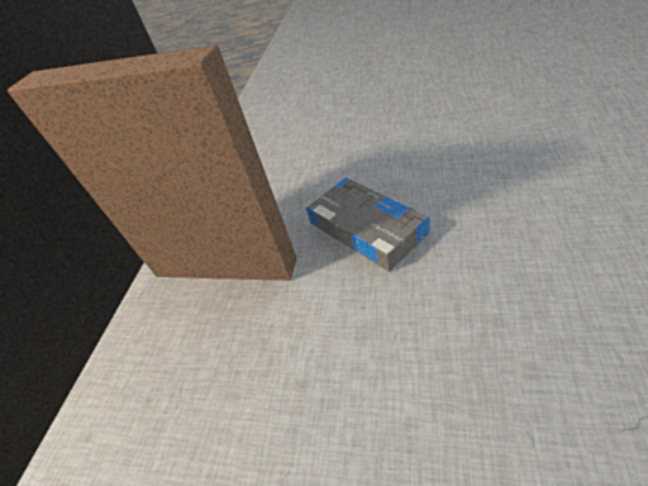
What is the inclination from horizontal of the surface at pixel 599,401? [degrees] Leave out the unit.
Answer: 0
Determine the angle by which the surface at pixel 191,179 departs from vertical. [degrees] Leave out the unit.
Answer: 0
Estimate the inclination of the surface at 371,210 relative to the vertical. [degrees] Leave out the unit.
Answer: 90
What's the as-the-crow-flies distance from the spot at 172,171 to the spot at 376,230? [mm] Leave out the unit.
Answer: 123
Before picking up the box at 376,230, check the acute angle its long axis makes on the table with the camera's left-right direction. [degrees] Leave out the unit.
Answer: 47
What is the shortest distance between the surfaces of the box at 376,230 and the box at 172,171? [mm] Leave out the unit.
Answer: 28
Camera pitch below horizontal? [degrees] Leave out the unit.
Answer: 45
